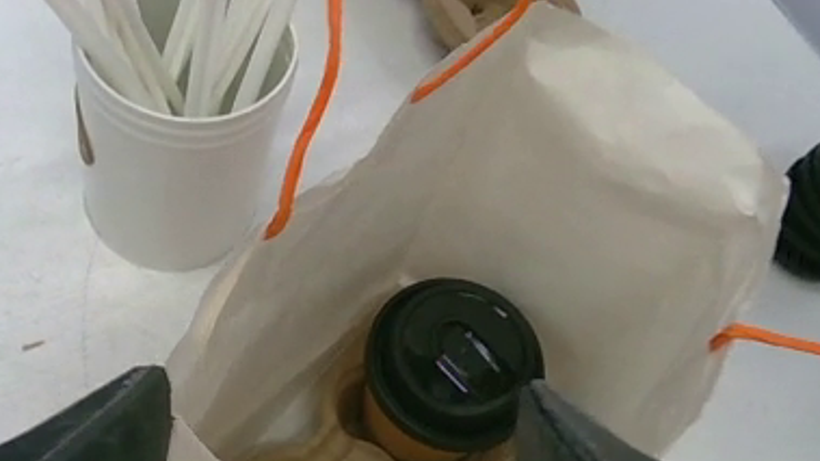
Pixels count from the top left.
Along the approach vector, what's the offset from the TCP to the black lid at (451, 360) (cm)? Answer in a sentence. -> The along-axis distance from the fingertips to the black lid at (451, 360) works out to 15.0 cm.
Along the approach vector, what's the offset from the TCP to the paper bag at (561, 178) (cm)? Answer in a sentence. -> The along-axis distance from the fingertips to the paper bag at (561, 178) works out to 18.3 cm.
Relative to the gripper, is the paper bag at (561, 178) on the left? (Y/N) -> N
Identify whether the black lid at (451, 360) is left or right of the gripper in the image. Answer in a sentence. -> Measured against the claw, the black lid at (451, 360) lies right.
